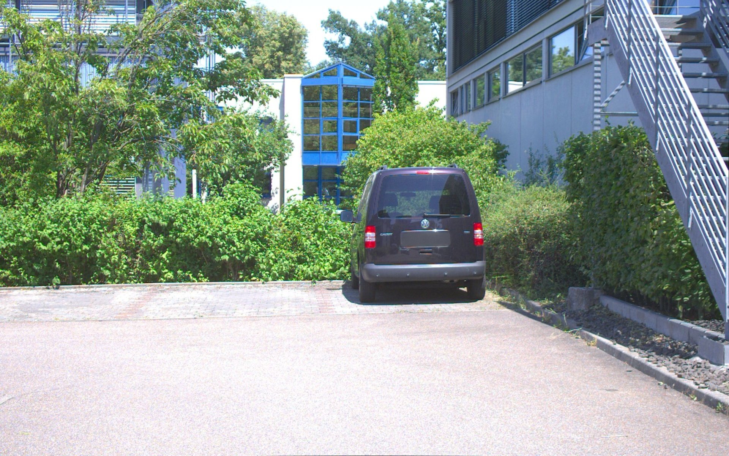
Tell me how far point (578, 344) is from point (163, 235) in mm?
9889

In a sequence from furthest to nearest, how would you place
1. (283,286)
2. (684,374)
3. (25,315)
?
(283,286) > (25,315) > (684,374)

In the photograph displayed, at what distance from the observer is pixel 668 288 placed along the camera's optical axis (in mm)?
12407

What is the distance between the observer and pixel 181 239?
21.4 m

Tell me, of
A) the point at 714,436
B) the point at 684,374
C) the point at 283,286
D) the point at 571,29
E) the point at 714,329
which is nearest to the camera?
the point at 714,436

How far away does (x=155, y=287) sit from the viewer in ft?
69.1

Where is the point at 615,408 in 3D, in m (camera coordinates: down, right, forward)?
(1.35, 1.86, 9.56)

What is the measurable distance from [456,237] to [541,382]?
21.5 ft

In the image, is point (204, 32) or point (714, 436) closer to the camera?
point (714, 436)

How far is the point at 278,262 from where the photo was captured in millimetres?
21611

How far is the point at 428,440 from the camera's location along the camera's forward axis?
837cm

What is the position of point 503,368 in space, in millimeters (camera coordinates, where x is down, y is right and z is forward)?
(1295, 1268, 11661)

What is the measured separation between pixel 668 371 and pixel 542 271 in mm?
6630

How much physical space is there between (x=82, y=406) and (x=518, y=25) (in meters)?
27.0

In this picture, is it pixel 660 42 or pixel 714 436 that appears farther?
pixel 660 42

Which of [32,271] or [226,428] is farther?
[32,271]

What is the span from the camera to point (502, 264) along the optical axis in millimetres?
21053

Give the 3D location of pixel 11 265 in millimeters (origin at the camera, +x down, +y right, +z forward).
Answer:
(691, -5767, 21411)

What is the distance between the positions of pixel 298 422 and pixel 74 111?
13730 mm

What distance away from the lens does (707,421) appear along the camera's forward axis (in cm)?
892

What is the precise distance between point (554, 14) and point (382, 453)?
22.5m

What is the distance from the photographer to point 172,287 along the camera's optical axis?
21.1 meters

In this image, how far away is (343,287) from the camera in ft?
68.5
